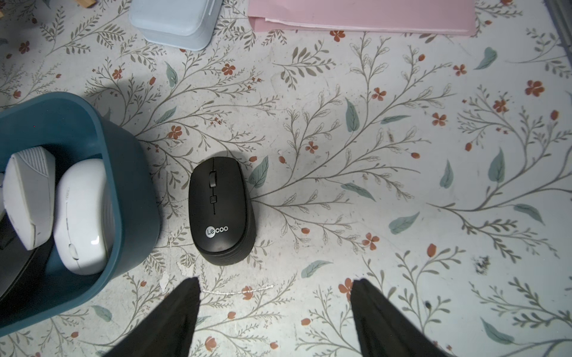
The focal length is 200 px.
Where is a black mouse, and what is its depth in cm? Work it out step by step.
Pixel: (221, 212)
Edge pixels: (189, 215), (252, 206)
Size in pixels = sqrt((252 - 189)^2 + (215 - 206)^2) = 64 px
Real size ≈ 5.9 cm
Distance from the camera = focal length * real size / size in pixels = 200 * 5.9 / 64 = 18.4 cm
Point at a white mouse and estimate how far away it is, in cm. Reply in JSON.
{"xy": [84, 223], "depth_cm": 18.9}
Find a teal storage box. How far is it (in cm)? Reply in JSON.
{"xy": [56, 120], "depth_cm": 19.3}
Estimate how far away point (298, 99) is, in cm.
22.0
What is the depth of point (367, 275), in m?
0.191
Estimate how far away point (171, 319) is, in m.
0.070
